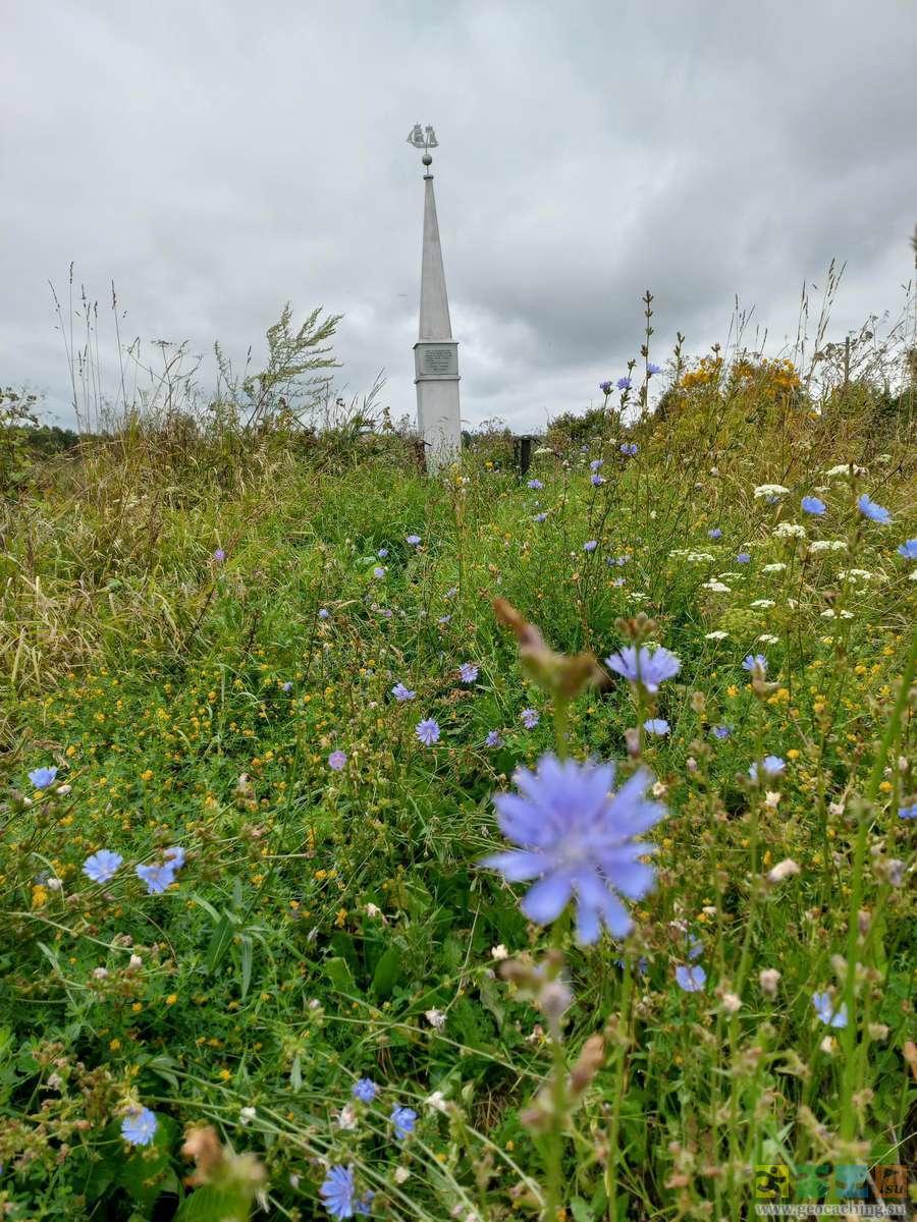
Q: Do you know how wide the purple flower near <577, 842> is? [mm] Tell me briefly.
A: roughly 38 mm
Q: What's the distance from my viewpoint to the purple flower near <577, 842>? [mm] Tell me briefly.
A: Estimated at 160 mm.
